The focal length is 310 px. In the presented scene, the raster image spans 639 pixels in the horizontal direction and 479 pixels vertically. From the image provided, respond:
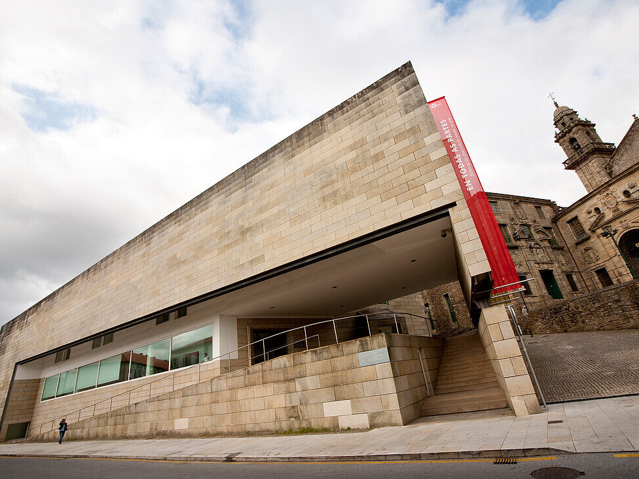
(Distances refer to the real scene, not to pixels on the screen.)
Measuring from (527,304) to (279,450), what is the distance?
24.1 metres

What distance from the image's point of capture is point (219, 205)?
50.2ft

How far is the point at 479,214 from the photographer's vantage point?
8.49m

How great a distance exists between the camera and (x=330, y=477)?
16.0ft

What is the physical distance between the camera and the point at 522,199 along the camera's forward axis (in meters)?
29.2

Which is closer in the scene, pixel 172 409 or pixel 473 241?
pixel 473 241

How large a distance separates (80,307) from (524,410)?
81.3 feet

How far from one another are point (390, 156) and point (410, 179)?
4.00ft

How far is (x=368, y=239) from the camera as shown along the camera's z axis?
10.4 m

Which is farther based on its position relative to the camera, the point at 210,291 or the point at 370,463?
the point at 210,291

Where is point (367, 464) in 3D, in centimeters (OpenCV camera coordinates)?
(85, 392, 540)

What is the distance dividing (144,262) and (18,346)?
1739cm

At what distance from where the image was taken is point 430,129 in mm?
9997

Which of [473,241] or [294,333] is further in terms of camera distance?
[294,333]

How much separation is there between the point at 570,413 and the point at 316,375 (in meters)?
6.24

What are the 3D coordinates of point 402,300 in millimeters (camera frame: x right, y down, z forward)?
(6633, 4843, 24560)

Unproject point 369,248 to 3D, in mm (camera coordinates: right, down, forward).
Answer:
(1912, 323, 11685)

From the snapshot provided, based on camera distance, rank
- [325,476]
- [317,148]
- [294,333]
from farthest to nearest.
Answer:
[294,333]
[317,148]
[325,476]

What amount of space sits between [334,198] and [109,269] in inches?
664

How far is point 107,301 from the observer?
19258mm

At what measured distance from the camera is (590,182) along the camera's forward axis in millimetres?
28933

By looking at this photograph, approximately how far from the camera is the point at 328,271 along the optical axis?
1301 centimetres

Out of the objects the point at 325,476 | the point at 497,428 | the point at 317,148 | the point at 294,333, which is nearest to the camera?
the point at 325,476
